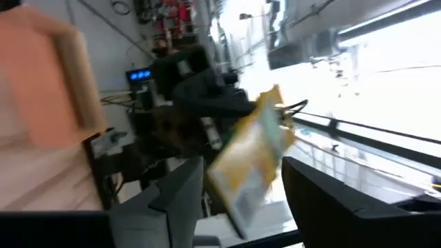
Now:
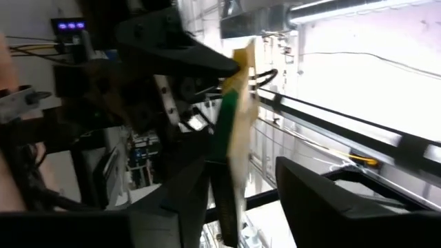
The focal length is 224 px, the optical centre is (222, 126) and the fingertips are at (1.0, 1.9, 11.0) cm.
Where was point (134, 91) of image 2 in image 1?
[187, 127]
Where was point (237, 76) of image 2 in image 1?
[251, 115]
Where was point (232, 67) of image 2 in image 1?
[248, 109]
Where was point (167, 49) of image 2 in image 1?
[207, 98]
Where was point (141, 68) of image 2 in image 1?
[190, 113]
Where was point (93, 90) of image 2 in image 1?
[159, 129]
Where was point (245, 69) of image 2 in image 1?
[261, 110]
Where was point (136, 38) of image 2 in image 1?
[186, 92]
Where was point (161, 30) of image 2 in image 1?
[203, 85]
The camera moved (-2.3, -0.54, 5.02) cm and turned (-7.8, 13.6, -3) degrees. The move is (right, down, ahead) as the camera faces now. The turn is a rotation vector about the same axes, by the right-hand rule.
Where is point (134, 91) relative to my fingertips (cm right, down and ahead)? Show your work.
In image 1: (187, 127)
Lens distortion: small
Corrected for the turn = (187, 127) rotated by (7.8, -13.6, 3) degrees = (129, 92)
Parallax in x = 129 − 134 = -5 px, too small to triangulate
Estimated depth ≈ 19.5 cm
Right of the camera = (x − centre x) × depth ÷ focal length = (134 − 222) × 19.5 ÷ 224 = -7.7 cm
Down from the camera = (y − centre y) × depth ÷ focal length = (91 − 126) × 19.5 ÷ 224 = -3.0 cm
From the fingertips = (right, down, depth) − fingertips = (-7.7, -3.0, 19.5) − (1.0, 1.9, 11.0) = (-8.7, -4.9, 8.5) cm
Would the fingertips close on that exact spot? no
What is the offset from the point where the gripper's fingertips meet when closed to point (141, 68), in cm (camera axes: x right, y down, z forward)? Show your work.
In image 1: (190, 113)
Lens distortion: small
Corrected for the turn = (190, 113) rotated by (7.8, -13.6, 3) degrees = (133, 77)
Parallax in y = 77 − 68 = 9 px, too small to triangulate
Estimated depth ≈ 15.1 cm
Right of the camera = (x − centre x) × depth ÷ focal length = (141 − 222) × 15.1 ÷ 224 = -5.5 cm
Down from the camera = (y − centre y) × depth ÷ focal length = (68 − 126) × 15.1 ÷ 224 = -3.9 cm
From the fingertips = (right, down, depth) − fingertips = (-5.5, -3.9, 15.1) − (1.0, 1.9, 11.0) = (-6.5, -5.8, 4.1) cm
Would the fingertips close on that exact spot? no
